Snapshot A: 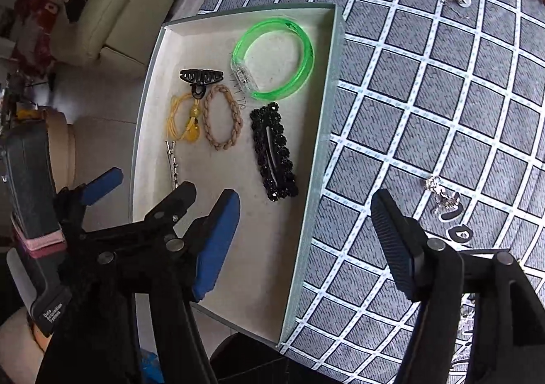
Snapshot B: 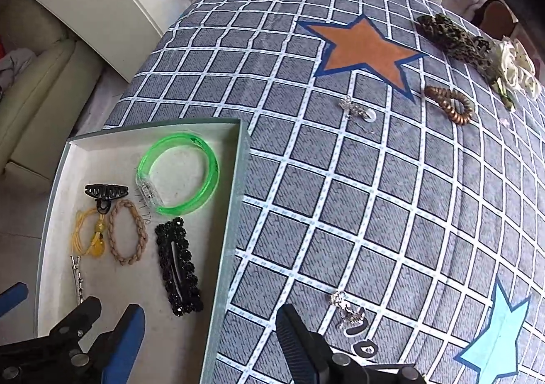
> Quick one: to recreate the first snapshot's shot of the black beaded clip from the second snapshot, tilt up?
no
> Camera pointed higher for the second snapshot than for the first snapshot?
yes
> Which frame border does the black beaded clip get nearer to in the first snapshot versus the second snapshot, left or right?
right
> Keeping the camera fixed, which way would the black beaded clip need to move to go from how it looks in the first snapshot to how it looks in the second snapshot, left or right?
left
